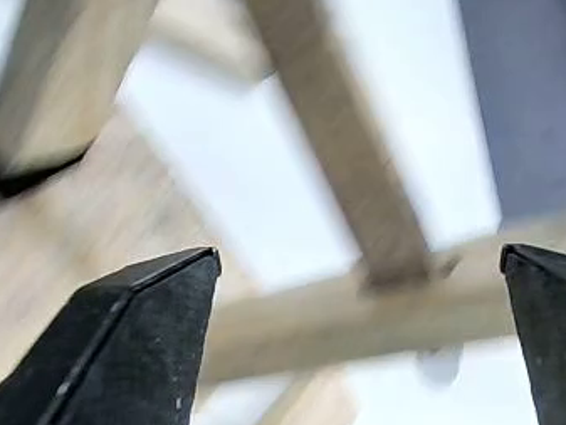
The distance from the camera to the spot at pixel (41, 212) exceeds that to the spot at pixel (550, 261) by 12 cm.
The distance from the camera to the spot at pixel (115, 178) exceeds that to the spot at pixel (534, 378) by 14 cm.
The spot at pixel (508, 271) is at a depth of 10 cm.
The camera is separated from the spot at pixel (177, 264) by 9 cm.
Measured from the camera, the spot at pixel (173, 378) is 9 cm away.
The real-world distance between the spot at pixel (41, 212) and the spot at pixel (550, 261) is approximately 18 cm.
